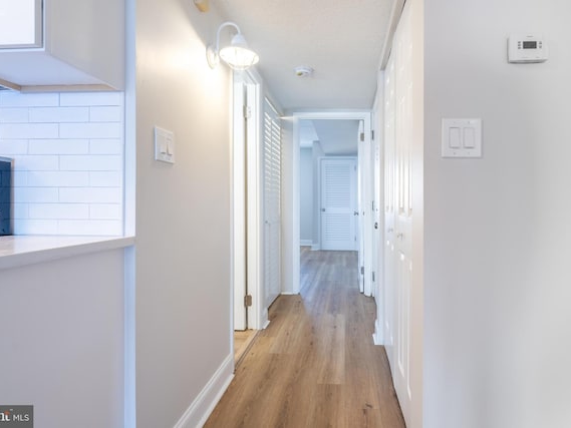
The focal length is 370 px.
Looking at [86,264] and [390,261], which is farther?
[390,261]

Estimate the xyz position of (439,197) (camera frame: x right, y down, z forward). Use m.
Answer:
(0.48, -0.05, 1.17)

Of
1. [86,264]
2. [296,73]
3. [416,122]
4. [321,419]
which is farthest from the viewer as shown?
[296,73]

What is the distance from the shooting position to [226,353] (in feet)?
7.21

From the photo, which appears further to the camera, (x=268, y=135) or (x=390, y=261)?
(x=268, y=135)

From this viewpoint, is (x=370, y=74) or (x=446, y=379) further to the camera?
(x=370, y=74)

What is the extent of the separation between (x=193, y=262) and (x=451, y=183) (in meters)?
1.13

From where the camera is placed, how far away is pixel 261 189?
3.19 meters

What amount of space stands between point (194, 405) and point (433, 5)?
72.1 inches

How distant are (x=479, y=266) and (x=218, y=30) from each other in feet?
5.53

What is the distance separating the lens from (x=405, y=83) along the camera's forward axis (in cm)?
167

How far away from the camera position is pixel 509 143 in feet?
3.79

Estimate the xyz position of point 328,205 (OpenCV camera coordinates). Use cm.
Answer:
(99, -19, 854)

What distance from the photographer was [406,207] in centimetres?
167

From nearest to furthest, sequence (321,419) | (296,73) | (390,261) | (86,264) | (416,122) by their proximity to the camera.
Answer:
(86,264) → (416,122) → (321,419) → (390,261) → (296,73)

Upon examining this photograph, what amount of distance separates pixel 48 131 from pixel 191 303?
89cm

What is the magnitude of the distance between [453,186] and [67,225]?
1253 millimetres

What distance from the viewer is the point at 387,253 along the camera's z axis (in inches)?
98.7

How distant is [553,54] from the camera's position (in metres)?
1.14

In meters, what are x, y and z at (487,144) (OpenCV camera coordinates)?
(0.63, -0.22, 1.16)

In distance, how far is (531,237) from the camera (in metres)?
1.15

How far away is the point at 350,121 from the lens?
16.7 feet

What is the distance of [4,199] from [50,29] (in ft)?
2.03
